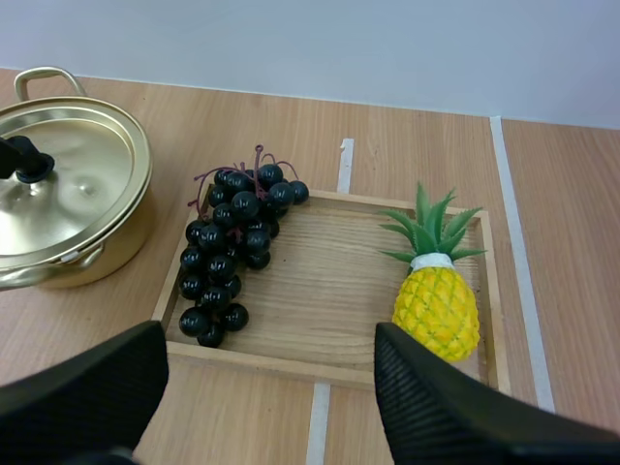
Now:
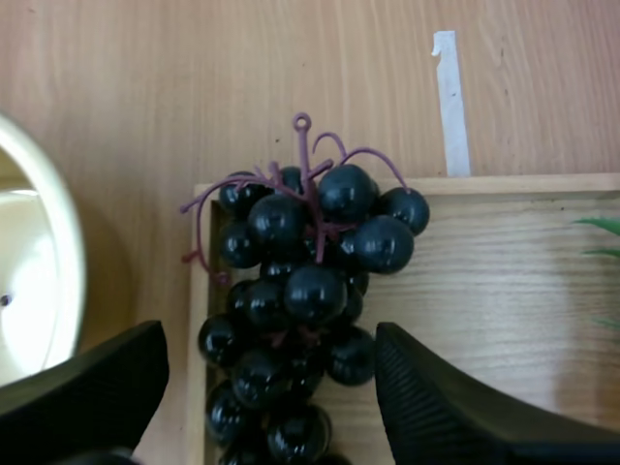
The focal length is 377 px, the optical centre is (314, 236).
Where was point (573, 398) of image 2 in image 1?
[376, 308]
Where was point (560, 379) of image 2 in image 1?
[371, 298]
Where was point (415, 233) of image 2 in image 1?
[299, 200]
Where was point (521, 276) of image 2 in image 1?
[361, 247]
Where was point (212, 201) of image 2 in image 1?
[210, 184]
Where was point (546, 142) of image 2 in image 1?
[390, 193]
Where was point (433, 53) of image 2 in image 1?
[341, 147]
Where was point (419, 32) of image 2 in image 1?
[336, 137]
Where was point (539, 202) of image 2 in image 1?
[376, 215]
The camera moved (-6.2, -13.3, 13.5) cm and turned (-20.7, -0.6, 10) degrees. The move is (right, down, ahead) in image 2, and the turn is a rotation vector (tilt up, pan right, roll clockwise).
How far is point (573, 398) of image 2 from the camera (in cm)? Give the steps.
In image 1: (376, 308)
Lens distortion: small
Without the rotation = (376, 308) rotated by (20.7, 0.6, -10) degrees = (380, 159)
Parallax in y = 159 - 398 = -239 px
Pixels from centre = 159 - 236 = -77 px
Depth = (focal length · move down - pixels from centre · move ahead) / parallax = (377 · (-13.3) - (-77) · 13.5) / (-239) = (-5014.1 - (-1039.5)) / (-239) = -3974.6 / (-239) = 16.6 cm
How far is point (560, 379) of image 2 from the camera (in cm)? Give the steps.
In image 1: (371, 298)
Lens distortion: small
Without the rotation = (371, 298) rotated by (20.7, 0.6, -10) degrees = (374, 149)
Parallax in y = 149 - 379 = -230 px
Pixels from centre = 149 - 236 = -87 px
Depth = (focal length · move down - pixels from centre · move ahead) / parallax = (377 · (-13.3) - (-87) · 13.5) / (-230) = (-5014.1 - (-1174.5)) / (-230) = -3839.6 / (-230) = 16.7 cm
